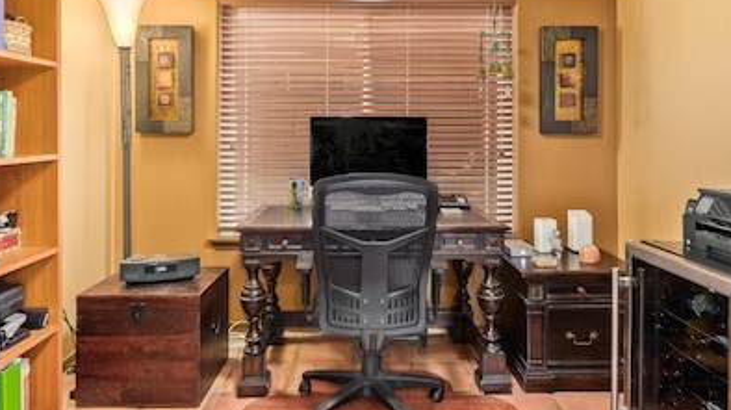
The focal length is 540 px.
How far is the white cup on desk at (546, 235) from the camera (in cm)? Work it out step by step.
Endpoints: (547, 217), (547, 253)
Physical size ≈ 20.6 cm
Apparent size = 253 − 217 = 36 px
Distance = focal length × physical size ÷ apparent size = 540 × 20.6 ÷ 36 = 309.0 cm
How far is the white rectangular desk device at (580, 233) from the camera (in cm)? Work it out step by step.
Endpoints: (579, 209), (579, 252)
Physical size ≈ 24.9 cm
Apparent size = 252 − 209 = 43 px
Distance = focal length × physical size ÷ apparent size = 540 × 24.9 ÷ 43 = 312.7 cm
